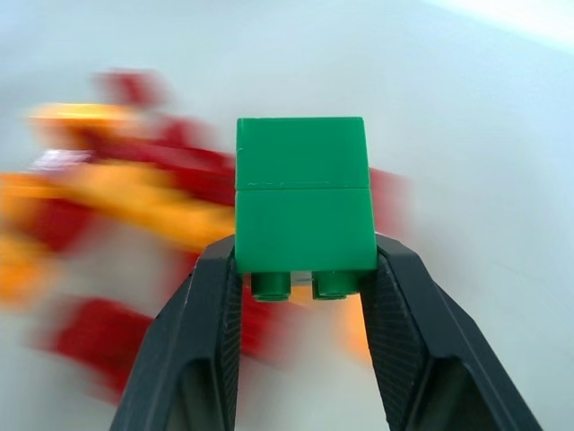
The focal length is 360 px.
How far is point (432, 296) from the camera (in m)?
0.067
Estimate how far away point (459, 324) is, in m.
0.063
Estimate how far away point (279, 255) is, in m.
0.080
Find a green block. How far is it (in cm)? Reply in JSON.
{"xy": [283, 153], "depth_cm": 8.9}
